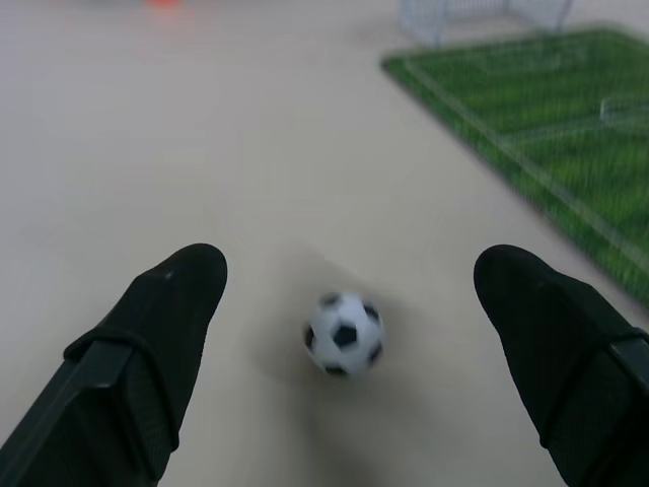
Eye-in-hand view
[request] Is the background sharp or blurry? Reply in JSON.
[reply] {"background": "blurry"}
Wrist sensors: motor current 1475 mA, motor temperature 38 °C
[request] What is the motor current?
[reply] The motor current is 1475 mA.
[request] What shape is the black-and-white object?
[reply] It is round, like a sphere.
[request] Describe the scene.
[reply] Two black gripper fingers reach over a pale surface, with a small toy soccer ball between them. A green mat marked like a soccer field lies at the upper right, with a white goal at its far edge. A blurry orange-red spot shows at the top edge.
[request] What's the depth of the soccer ball at pixel (345, 333) in this frame?
[reply] roughly 111mm
